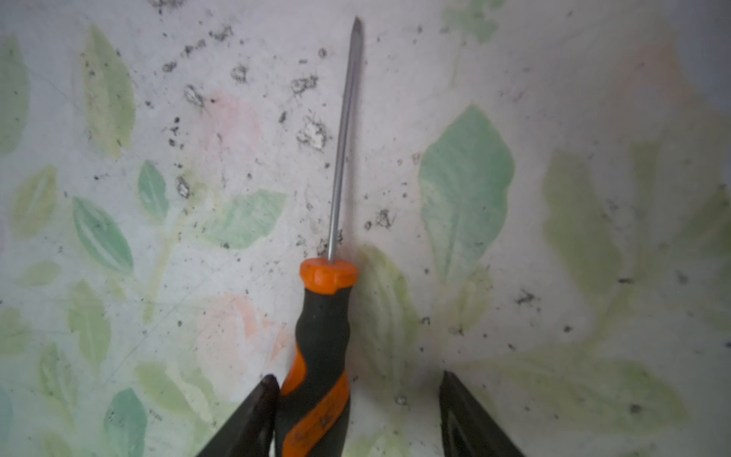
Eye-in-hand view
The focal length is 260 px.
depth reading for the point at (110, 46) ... 9.6 cm
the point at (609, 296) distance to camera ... 8.4 cm
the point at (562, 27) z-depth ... 7.6 cm
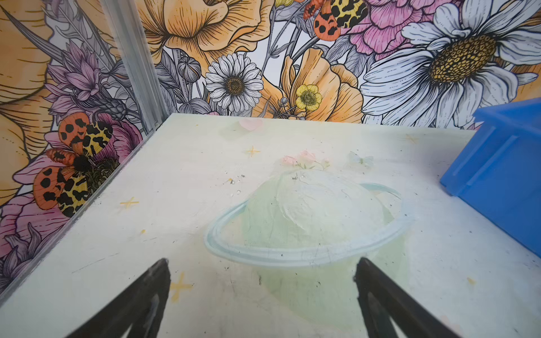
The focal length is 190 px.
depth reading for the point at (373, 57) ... 37.2 cm
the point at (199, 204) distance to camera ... 25.5 cm
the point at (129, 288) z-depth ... 7.2 cm
